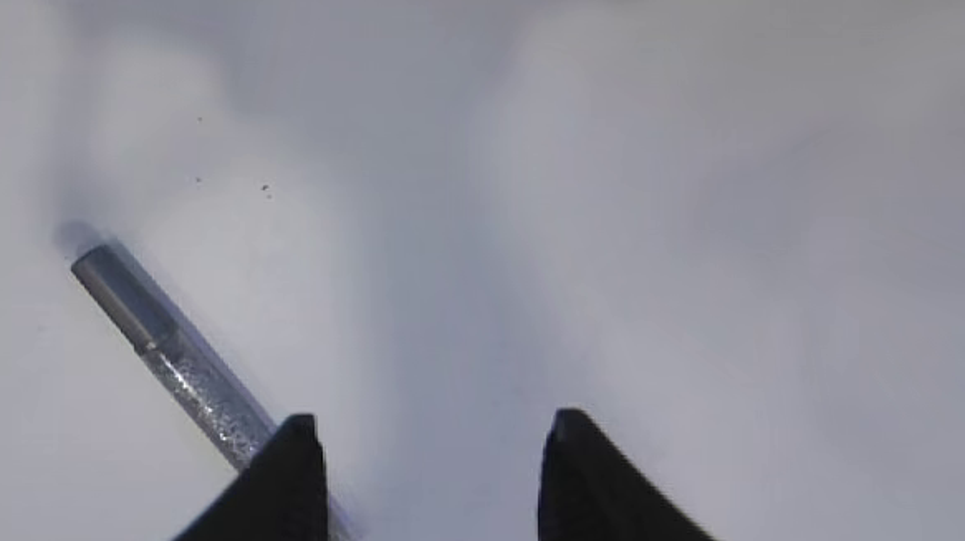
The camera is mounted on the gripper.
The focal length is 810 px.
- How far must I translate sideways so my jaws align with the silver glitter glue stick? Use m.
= left: 0.06
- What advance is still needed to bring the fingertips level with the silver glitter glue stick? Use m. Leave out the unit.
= 0.11
